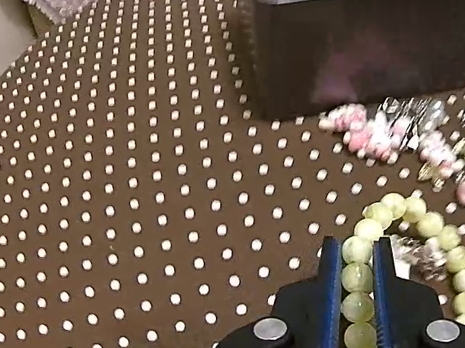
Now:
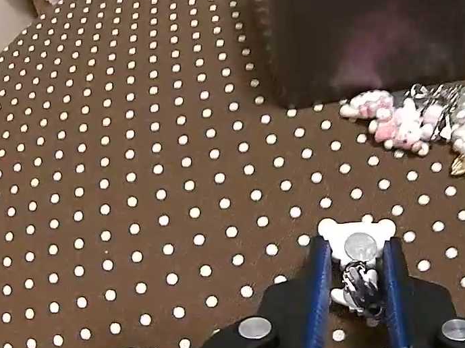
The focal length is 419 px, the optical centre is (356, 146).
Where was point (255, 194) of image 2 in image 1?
[242, 198]
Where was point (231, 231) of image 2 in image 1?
[222, 230]
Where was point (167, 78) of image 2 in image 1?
[164, 94]
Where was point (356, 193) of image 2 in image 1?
[331, 197]
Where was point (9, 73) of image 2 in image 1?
[17, 87]
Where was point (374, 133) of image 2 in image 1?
[348, 143]
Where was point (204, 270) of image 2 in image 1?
[198, 263]
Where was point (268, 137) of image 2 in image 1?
[254, 148]
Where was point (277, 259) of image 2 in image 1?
[262, 253]
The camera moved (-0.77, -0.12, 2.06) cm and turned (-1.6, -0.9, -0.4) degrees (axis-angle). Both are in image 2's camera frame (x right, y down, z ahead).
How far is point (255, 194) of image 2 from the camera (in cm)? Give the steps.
Match in image 1: (242, 198)
Lens distortion: small
With the camera's turn undone = (242, 198) rotated by (1.6, 0.9, 0.4) degrees = (249, 185)
Shift in y = 185 - 194 = -9 px, too small to triangulate
Depth by eye ≈ 15.1 cm
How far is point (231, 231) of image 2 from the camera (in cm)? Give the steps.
Match in image 1: (222, 230)
Lens distortion: too large to triangulate
Depth by eye ≈ 14.1 cm
